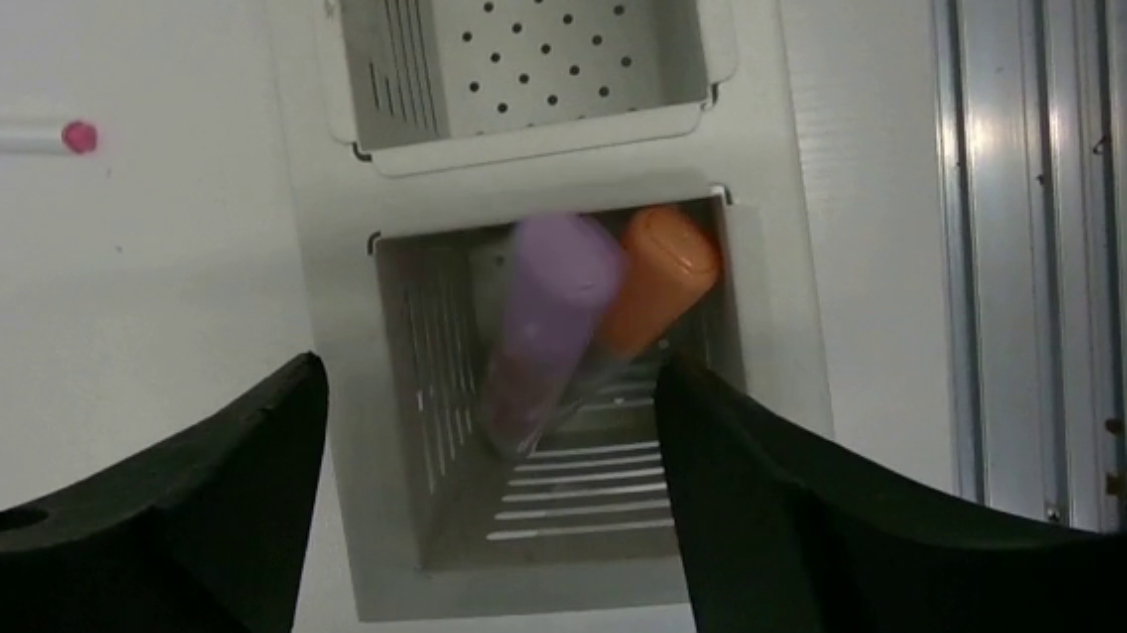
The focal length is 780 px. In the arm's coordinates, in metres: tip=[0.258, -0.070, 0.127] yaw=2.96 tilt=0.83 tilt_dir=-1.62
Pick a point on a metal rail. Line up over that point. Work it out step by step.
Metal rail: at (1028, 131)
Where the gripper would land: (513, 349)
Error right in the image ≈ 0.171 m
Error up in the image ≈ 0.062 m
Image right, in the arm's axes = (cos(yaw), sin(yaw)) = (cos(2.96), sin(2.96)) = (-0.984, 0.181)
Image up, in the arm's axes = (-sin(yaw), cos(yaw)) = (-0.181, -0.984)
Move = error right · image right + error up · image up = 0.171 · (-0.984, 0.181) + 0.062 · (-0.181, -0.984) = (-0.179, -0.030) m
New position = tip + move = (0.258, -0.070) + (-0.179, -0.030) = (0.079, -0.100) m
Length of the move = √((-0.179)² + (-0.030)²) = 0.181 m
Lined up before moving (within 0.02 m)? 0.181 ≥ 0.02, so no
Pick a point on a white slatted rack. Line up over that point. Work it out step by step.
White slatted rack: at (314, 270)
Where the gripper would land: (513, 349)
Error right in the image ≈ -0.041 m
Error up in the image ≈ 0.019 m
Image right, in the arm's axes = (cos(yaw), sin(yaw)) = (cos(2.96), sin(2.96)) = (-0.984, 0.181)
Image up, in the arm's axes = (-sin(yaw), cos(yaw)) = (-0.181, -0.984)
Move = error right · image right + error up · image up = -0.041 · (-0.984, 0.181) + 0.019 · (-0.181, -0.984) = (0.037, -0.026) m
New position = tip + move = (0.258, -0.070) + (0.037, -0.026) = (0.295, -0.096) m
Length of the move = √(0.037² + (-0.026)²) = 0.045 m
Lined up before moving (within 0.02 m)? 0.045 ≥ 0.02, so no
